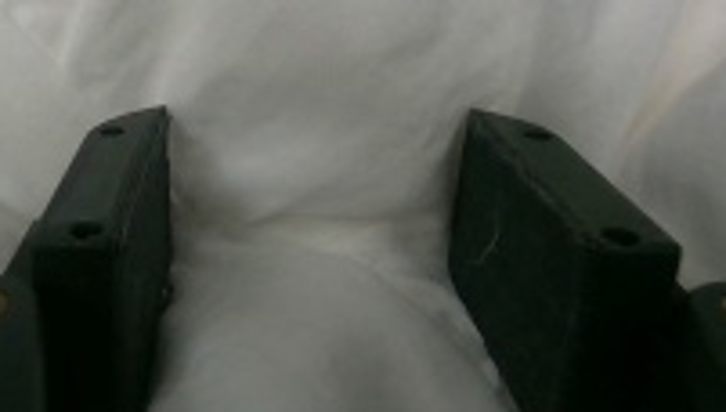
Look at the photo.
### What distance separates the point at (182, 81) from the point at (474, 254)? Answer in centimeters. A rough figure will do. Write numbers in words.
Five centimetres.

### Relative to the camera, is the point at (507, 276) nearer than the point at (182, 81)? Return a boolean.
True

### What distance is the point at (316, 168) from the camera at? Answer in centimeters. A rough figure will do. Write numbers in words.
Twelve centimetres.

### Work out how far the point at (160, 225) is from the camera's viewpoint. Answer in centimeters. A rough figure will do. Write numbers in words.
Ten centimetres.

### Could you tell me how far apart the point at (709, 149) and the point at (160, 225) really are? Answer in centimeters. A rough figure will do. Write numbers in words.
Eight centimetres.

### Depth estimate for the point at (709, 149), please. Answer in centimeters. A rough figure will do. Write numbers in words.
Twelve centimetres.

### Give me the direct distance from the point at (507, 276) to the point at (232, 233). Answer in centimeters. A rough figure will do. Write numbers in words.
Five centimetres.

